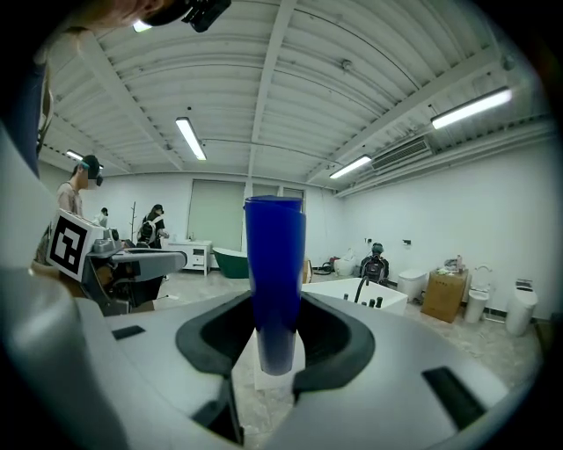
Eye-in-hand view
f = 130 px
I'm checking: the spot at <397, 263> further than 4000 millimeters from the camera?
No.
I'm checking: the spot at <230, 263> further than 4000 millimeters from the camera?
No.
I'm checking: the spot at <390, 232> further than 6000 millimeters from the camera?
No.
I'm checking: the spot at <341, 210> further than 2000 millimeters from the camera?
Yes.
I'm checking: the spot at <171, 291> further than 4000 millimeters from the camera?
No.
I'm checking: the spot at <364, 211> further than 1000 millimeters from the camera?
Yes.
